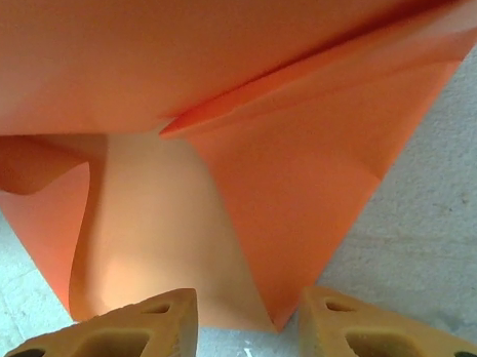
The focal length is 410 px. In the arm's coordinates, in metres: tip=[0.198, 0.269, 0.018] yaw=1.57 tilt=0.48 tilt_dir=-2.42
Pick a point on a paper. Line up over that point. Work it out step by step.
Paper: pixel (247, 86)
Where the gripper would land: (258, 294)
Error right in the image ≈ 0.001 m
Error up in the image ≈ 0.050 m
Image right, in the arm's axes = (cos(yaw), sin(yaw)) = (cos(1.57), sin(1.57)) = (0.001, 1.000)
Image up, in the arm's axes = (-sin(yaw), cos(yaw)) = (-1.000, 0.001)
Move = error right × image right + error up × image up = 0.001 × (0.001, 1.000) + 0.050 × (-1.000, 0.001) = (-0.050, 0.001) m
New position = tip + move = (0.198, 0.269) + (-0.050, 0.001) = (0.148, 0.270) m
Distance to move = √((-0.050)² + 0.001²) = 0.050 m
Lined up before the move (within 0.02 m)? 0.050 ≥ 0.02, so no
